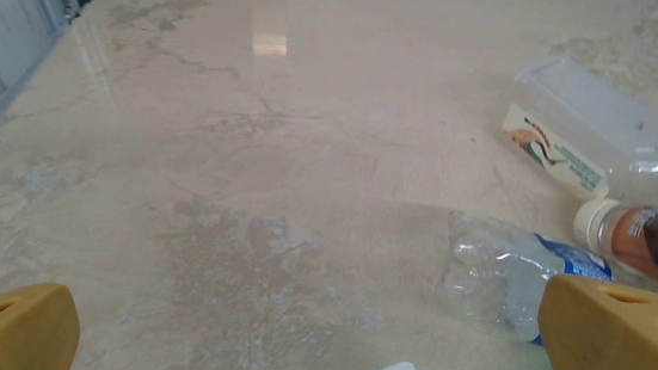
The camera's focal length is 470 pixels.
Operator: Straight-line distance, gripper fingertips to the brown Nescafe bottle? (Unit: cm) Digits only.
Robot: 21.7
Operator: Give me the side offset to the blue label at column 582, row 263, measured from the fingertips. (Unit: cm)
Robot: right by 12.7
Operator: How far forward, along the gripper's axis, is the blue label at column 582, row 263 from the tips of the jaws? (Unit: cm) Digits only.
Robot: 9.3
